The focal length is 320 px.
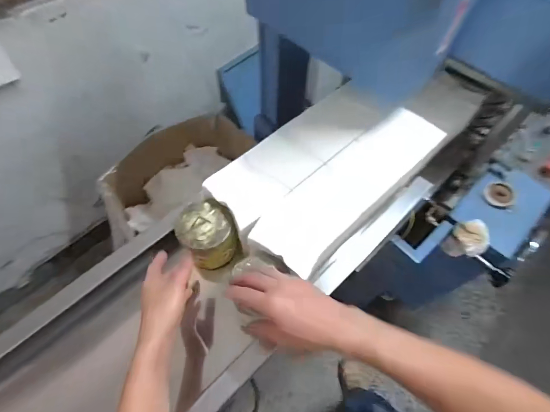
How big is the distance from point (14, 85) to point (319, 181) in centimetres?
99.8

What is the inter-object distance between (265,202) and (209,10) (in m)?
1.02

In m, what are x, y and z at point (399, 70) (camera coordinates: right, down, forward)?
(0.231, -0.252, 0.599)

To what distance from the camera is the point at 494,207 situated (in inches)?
33.90

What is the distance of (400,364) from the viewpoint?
36.5 cm

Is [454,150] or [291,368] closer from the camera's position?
[454,150]

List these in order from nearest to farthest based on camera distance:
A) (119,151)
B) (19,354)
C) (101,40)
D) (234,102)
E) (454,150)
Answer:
(19,354), (454,150), (101,40), (119,151), (234,102)

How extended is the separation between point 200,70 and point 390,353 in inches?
49.91

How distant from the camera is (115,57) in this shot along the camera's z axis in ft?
3.63

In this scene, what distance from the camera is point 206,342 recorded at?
67.2 centimetres

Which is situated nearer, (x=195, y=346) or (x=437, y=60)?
(x=437, y=60)

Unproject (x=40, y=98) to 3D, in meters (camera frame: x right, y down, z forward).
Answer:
(-0.764, -0.352, 1.045)

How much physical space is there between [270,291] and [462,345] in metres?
1.34

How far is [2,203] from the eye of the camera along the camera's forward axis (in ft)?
3.92

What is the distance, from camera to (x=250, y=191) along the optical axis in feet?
1.79

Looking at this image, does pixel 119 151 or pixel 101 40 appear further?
pixel 119 151

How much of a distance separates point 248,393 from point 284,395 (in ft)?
0.48

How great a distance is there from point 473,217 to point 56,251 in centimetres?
162.2

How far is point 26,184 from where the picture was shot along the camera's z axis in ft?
3.98

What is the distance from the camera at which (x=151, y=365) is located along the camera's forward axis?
1.234 ft

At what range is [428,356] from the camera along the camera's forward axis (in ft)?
1.19

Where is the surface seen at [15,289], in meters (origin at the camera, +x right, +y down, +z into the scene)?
(-1.126, 0.365, 1.395)

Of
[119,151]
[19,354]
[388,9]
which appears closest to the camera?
[19,354]
